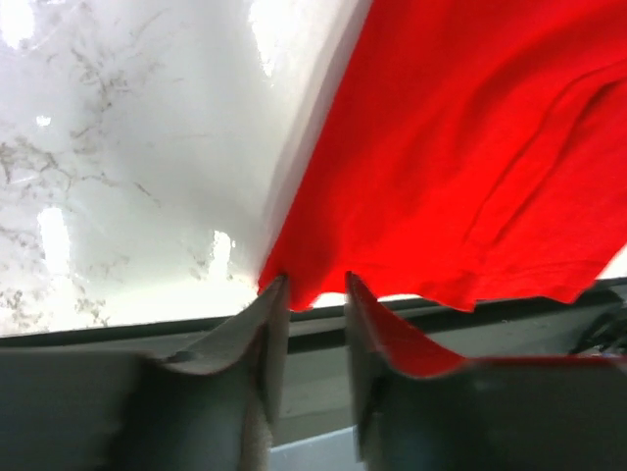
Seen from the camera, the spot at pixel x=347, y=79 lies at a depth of 11.3cm.
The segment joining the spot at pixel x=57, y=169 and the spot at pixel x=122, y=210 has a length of 2.1cm.
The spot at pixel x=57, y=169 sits 10.2cm from the camera.
